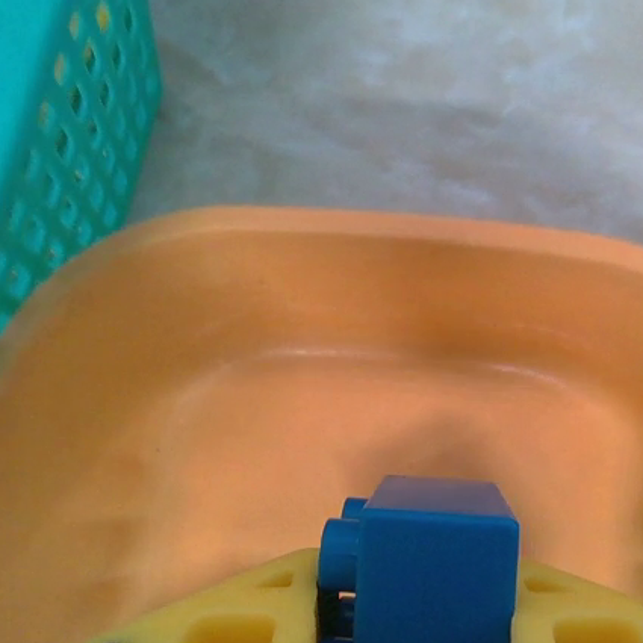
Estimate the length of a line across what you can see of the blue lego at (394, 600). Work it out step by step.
Real size: about 2.5 cm
Edges: (321, 599), (513, 604)
Size in the image = sqrt((513 - 321)^2 + (604 - 599)^2) = 192 px
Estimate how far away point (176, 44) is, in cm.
20.0
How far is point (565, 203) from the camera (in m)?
0.19
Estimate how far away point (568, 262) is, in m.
0.12
